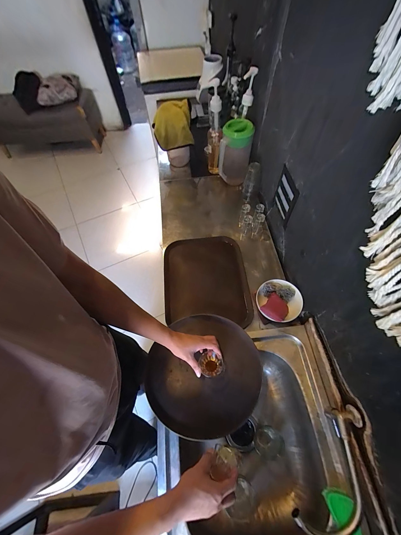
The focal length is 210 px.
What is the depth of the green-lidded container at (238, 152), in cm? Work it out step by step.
Opposite edges: (240, 118), (229, 185)
True span ≈ 30.2 cm
Span in the image = √((240 - 229)² + (185 - 118)²) = 68 px
Distance from the camera = focal length · true span / span in the image = 210 · 30.2 / 68 = 93.3 cm
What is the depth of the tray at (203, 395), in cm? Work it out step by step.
Opposite edges: (203, 314), (203, 441)
True span ≈ 37.8 cm
Span in the image = 441 - 314 = 127 px
Distance from the camera = focal length · true span / span in the image = 210 · 37.8 / 127 = 62.5 cm
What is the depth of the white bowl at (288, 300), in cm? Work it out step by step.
Opposite edges: (255, 300), (303, 300)
True span ≈ 15.8 cm
Span in the image = 303 - 255 = 48 px
Distance from the camera = focal length · true span / span in the image = 210 · 15.8 / 48 = 69.1 cm
